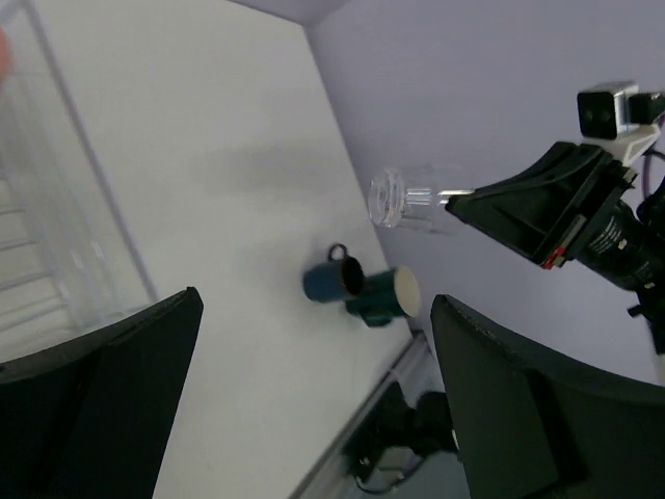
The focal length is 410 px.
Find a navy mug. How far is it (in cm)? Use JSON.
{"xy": [336, 280], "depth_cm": 59.0}
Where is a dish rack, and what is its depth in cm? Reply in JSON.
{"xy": [75, 278], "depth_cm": 37.3}
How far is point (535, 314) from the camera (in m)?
0.801
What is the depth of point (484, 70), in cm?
72.4
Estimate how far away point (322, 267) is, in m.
0.617
